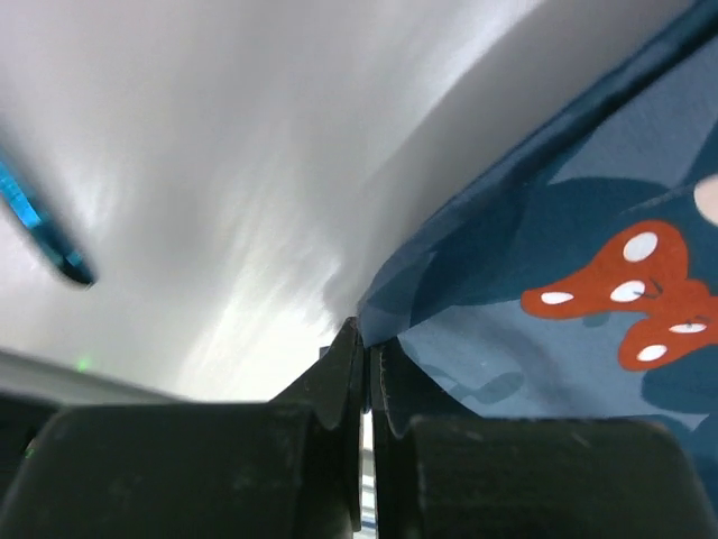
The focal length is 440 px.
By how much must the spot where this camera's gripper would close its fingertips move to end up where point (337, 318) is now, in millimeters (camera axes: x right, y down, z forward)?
(-11, -2, 7)

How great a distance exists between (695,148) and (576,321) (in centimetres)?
6.2

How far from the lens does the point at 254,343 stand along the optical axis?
168mm

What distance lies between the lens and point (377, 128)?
0.107 meters

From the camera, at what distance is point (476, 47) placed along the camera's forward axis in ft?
0.306

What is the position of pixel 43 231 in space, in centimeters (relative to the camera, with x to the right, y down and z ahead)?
(-9.9, -1.2, 13.3)

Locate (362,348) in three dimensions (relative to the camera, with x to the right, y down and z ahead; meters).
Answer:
(0.000, 0.020, 0.112)

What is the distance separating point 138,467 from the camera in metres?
0.032

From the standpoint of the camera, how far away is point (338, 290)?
0.146 meters

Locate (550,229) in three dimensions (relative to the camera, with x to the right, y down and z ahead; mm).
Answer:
(50, -11, 119)

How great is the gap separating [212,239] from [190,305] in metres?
0.034

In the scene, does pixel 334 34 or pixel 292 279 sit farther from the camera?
pixel 292 279

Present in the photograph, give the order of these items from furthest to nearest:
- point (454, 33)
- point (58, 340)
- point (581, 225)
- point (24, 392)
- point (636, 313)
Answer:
point (24, 392)
point (58, 340)
point (636, 313)
point (581, 225)
point (454, 33)

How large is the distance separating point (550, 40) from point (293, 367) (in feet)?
0.462

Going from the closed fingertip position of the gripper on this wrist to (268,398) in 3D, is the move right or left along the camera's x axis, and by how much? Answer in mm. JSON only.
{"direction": "left", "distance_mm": 44}

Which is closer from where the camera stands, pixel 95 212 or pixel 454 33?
pixel 454 33

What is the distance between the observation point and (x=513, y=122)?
4.10 inches

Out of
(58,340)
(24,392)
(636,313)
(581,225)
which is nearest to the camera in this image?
(581,225)

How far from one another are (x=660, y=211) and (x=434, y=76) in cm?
7.1

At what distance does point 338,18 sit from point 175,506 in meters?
0.092

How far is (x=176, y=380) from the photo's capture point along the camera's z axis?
0.188 meters

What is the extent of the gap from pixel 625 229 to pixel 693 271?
30mm

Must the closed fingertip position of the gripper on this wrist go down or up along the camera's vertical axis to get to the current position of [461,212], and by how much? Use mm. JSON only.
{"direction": "up", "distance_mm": 34}

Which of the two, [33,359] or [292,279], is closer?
[292,279]

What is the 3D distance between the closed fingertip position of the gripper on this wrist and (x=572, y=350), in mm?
73

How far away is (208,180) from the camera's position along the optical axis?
0.389 feet

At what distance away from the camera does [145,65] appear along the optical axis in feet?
0.324
